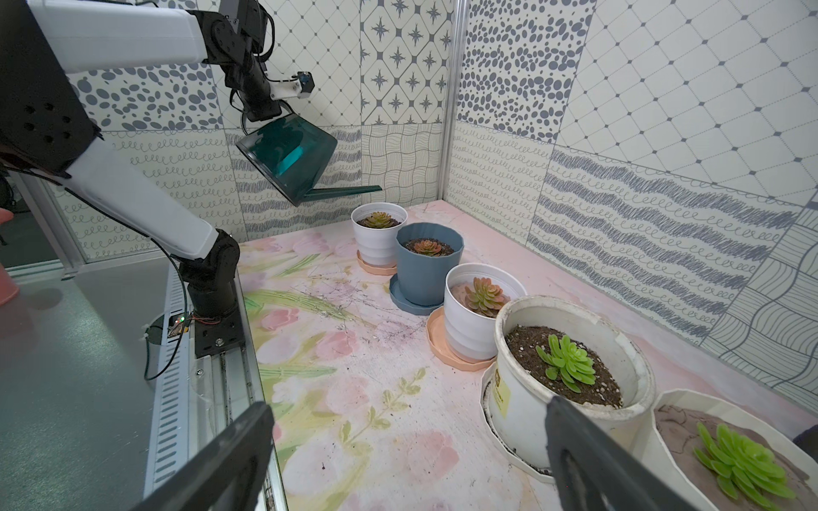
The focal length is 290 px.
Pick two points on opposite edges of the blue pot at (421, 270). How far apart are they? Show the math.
Real span ≈ 16.9 cm
Opposite edges: (411, 302), (435, 223)
Apparent span = √((435 - 411)² + (302 - 223)²) = 83 px
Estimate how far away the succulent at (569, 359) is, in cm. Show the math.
Real span ≈ 4.7 cm
Opposite edges: (553, 379), (579, 348)
Apparent span = √((579 - 553)² + (379 - 348)²) = 40 px
Depth = focal length × real span / apparent span = 290 × 4.7 / 40 = 34.1 cm
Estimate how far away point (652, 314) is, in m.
0.621
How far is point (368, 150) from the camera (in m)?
0.899
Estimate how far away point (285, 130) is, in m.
0.601
